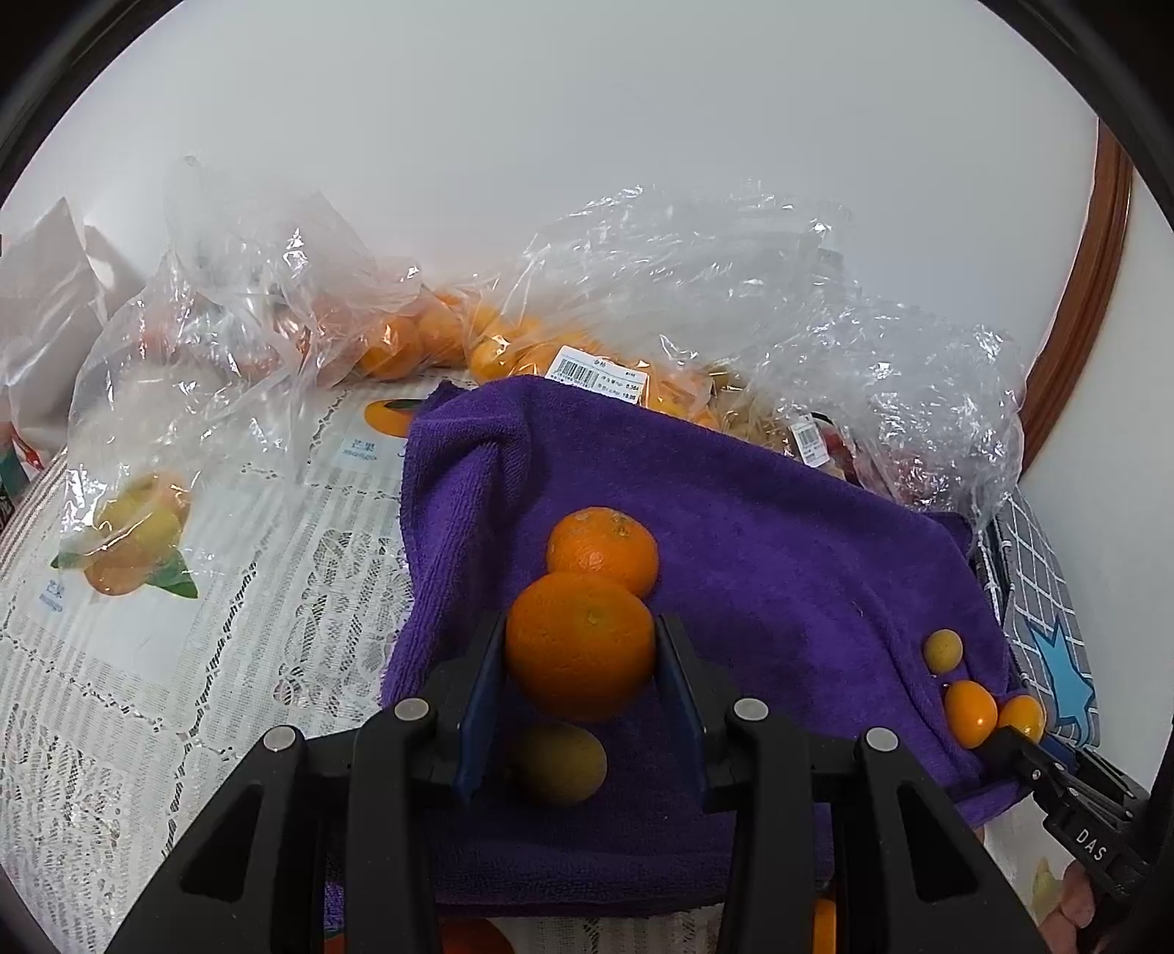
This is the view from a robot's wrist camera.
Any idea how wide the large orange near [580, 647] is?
3.6 centimetres
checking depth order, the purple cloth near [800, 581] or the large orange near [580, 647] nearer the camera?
The large orange
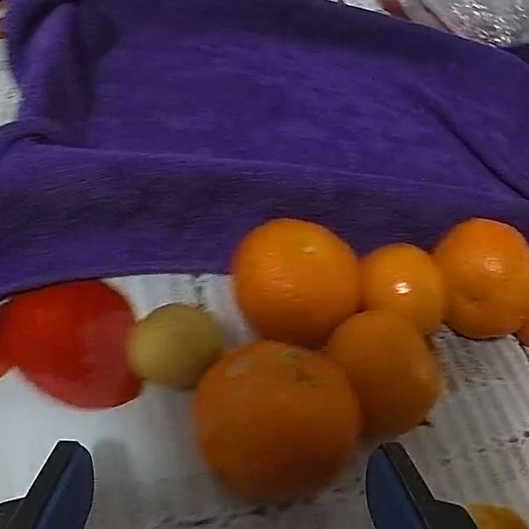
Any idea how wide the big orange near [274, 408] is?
3.9 centimetres
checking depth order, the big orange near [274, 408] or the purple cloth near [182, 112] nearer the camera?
The big orange
